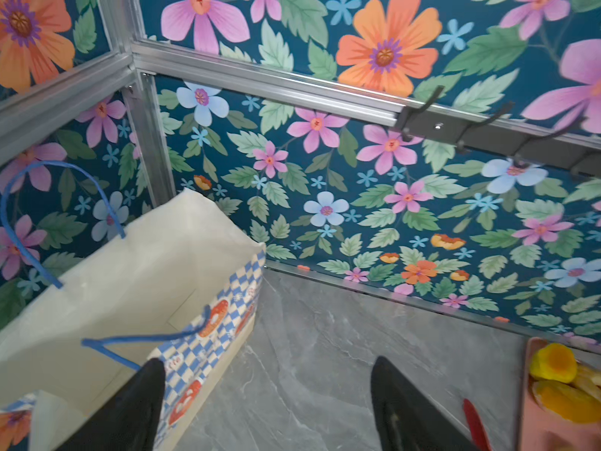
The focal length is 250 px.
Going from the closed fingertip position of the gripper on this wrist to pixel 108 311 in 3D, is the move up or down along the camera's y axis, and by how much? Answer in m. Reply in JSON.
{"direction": "down", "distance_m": 0.057}

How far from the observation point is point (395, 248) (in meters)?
0.584

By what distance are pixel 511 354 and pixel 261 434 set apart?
1.902 feet

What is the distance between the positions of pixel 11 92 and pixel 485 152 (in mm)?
597

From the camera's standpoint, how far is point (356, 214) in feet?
1.750

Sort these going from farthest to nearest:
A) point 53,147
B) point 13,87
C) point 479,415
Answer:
point 479,415 → point 53,147 → point 13,87

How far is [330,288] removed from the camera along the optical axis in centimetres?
62.7

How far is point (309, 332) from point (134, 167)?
1.534 ft

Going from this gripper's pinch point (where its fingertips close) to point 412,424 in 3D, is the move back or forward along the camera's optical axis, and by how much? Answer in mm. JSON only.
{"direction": "back", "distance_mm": 19}

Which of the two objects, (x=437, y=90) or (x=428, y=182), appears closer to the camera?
(x=437, y=90)

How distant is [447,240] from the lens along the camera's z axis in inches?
21.80

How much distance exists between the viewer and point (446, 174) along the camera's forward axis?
17.88 inches

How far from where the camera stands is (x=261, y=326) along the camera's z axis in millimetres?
525

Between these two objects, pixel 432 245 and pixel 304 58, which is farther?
pixel 432 245

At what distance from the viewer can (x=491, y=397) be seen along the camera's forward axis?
0.550m

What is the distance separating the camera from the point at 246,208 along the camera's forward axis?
0.553 meters

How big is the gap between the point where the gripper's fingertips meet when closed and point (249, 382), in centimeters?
43.3

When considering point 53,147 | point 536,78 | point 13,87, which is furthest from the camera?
point 536,78

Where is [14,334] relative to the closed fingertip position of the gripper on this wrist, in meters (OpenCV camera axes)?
(-0.258, 0.045, 0.111)

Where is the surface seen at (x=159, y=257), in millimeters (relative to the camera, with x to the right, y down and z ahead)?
(-213, 45, 354)

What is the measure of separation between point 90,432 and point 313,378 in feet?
1.645

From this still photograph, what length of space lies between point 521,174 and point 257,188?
0.440 metres

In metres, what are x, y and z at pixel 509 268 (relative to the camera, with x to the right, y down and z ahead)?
(0.432, 0.084, 0.582)

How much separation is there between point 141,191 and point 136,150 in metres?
0.081

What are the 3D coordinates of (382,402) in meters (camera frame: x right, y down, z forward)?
(0.028, 0.059, 0.092)

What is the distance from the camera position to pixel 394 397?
8.2 cm

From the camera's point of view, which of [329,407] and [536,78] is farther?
[329,407]
